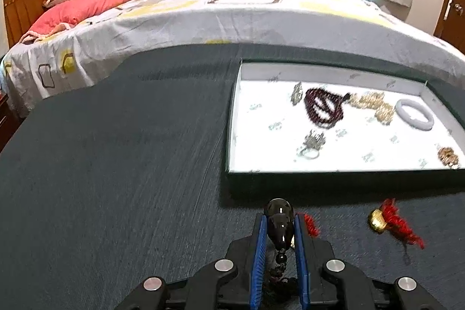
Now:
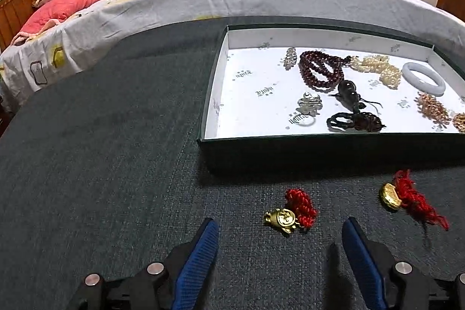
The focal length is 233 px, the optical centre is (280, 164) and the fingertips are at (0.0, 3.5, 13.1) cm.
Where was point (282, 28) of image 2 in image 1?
[290, 64]
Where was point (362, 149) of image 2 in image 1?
[358, 181]
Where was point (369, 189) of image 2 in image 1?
[360, 214]
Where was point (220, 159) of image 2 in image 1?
[242, 186]
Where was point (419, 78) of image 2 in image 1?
[410, 115]
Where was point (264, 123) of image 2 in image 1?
[275, 156]
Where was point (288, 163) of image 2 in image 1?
[296, 192]
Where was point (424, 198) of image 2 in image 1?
[405, 222]
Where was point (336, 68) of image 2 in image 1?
[337, 105]
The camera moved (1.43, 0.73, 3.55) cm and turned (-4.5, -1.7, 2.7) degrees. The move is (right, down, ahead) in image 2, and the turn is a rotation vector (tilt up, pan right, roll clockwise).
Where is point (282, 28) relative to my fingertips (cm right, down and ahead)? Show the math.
Match in image 1: (290, 64)
Lens distortion: too large to triangulate
Estimated depth ~ 26.7 cm
Right of the camera ~ 0.2 cm
Down from the camera ~ -17.7 cm
Offset = (right, down, depth) - fingertips = (0.2, -17.7, 26.7) - (0.0, 3.5, 13.1) = (0.2, -21.2, 13.6) cm
Between the fingers? no
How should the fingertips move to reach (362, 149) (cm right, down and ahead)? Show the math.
Match in image 1: (358, 181)
Lens distortion: too large to triangulate
Estimated depth ~ 15.1 cm
Right of the camera ~ 5.5 cm
Down from the camera ~ -1.0 cm
Offset = (right, down, depth) - fingertips = (5.5, -1.0, 15.1) - (0.0, 3.5, 13.1) = (5.5, -4.5, 2.0) cm
Between the fingers? no
